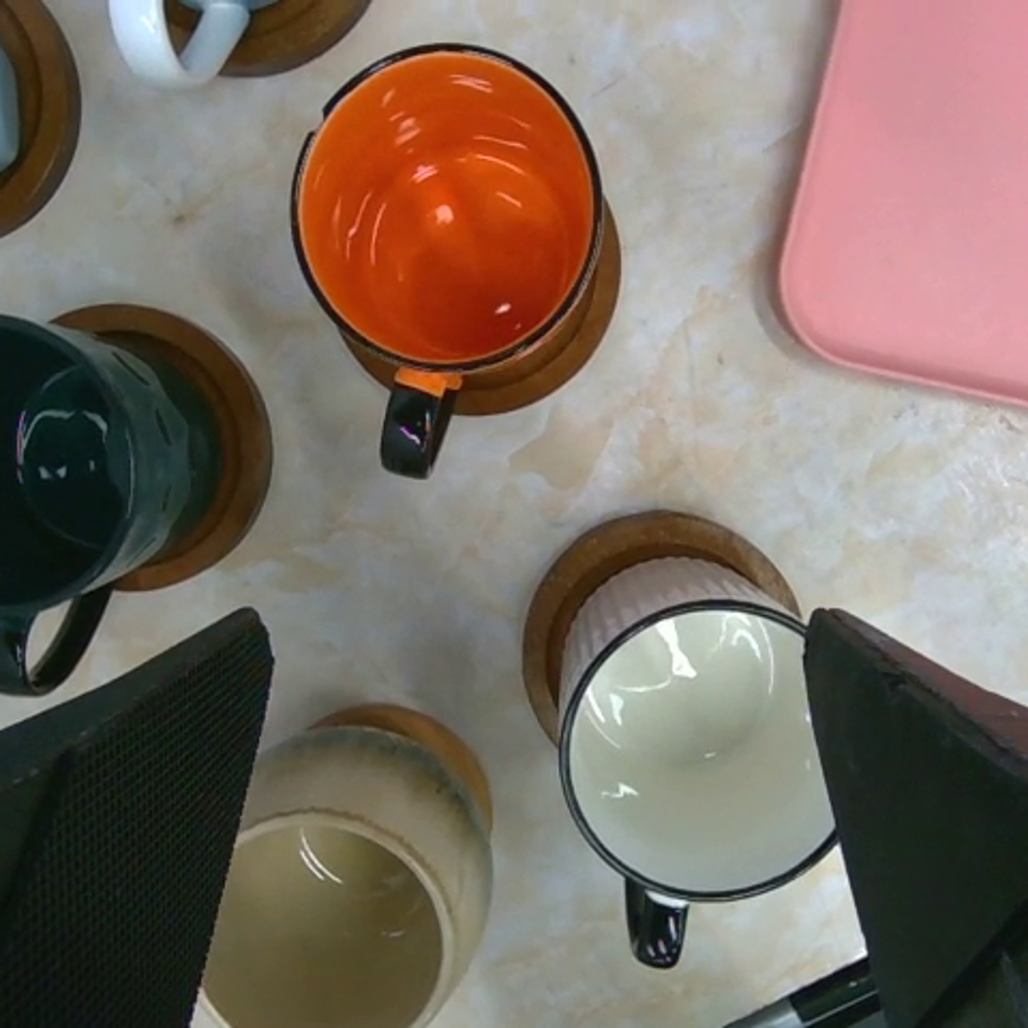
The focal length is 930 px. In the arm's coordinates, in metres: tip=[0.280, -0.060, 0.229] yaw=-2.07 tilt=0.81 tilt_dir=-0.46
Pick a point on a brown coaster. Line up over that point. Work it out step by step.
Brown coaster: pixel (144, 322)
Where the gripper would land: (560, 531)
Error right in the image ≈ -0.157 m
Error up in the image ≈ 0.081 m
Image right, in the arm's axes = (cos(yaw), sin(yaw)) = (cos(-2.07), sin(-2.07)) = (-0.479, -0.878)
Image up, in the arm's axes = (-sin(yaw), cos(yaw)) = (0.878, -0.479)
Move = error right · image right + error up · image up = -0.157 · (-0.479, -0.878) + 0.081 · (0.878, -0.479) = (0.146, 0.099) m
Target = tip + move = (0.280, -0.060) + (0.146, 0.099) = (0.426, 0.039) m
Distance to move = √(0.146² + 0.099²) = 0.176 m
Lined up to begin with (within 0.02 m)? 0.176 ≥ 0.02, so no
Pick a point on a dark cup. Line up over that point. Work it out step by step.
Dark cup: pixel (31, 450)
Where the gripper would land: (560, 531)
Error right in the image ≈ -0.196 m
Error up in the image ≈ 0.032 m
Image right, in the arm's axes = (cos(yaw), sin(yaw)) = (cos(-2.07), sin(-2.07)) = (-0.479, -0.878)
Image up, in the arm's axes = (-sin(yaw), cos(yaw)) = (0.878, -0.479)
Move = error right · image right + error up · image up = -0.196 · (-0.479, -0.878) + 0.032 · (0.878, -0.479) = (0.122, 0.157) m
Target = tip + move = (0.280, -0.060) + (0.122, 0.157) = (0.402, 0.097) m
Distance to move = √(0.122² + 0.157²) = 0.199 m
Lined up to begin with (within 0.02 m)? 0.199 ≥ 0.02, so no
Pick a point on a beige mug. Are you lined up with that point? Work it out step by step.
Beige mug: pixel (352, 915)
Where the gripper would land: (560, 531)
Error right in the image ≈ -0.079 m
Error up in the image ≈ -0.144 m
Image right, in the arm's axes = (cos(yaw), sin(yaw)) = (cos(-2.07), sin(-2.07)) = (-0.479, -0.878)
Image up, in the arm's axes = (-sin(yaw), cos(yaw)) = (0.878, -0.479)
Move = error right · image right + error up · image up = -0.079 · (-0.479, -0.878) + (-0.144) · (0.878, -0.479) = (-0.089, 0.138) m
Target = tip + move = (0.280, -0.060) + (-0.089, 0.138) = (0.191, 0.078) m
Distance to move = √((-0.089)² + 0.138²) = 0.164 m
Lined up (within 0.02 m)? 0.164 ≥ 0.02, so no
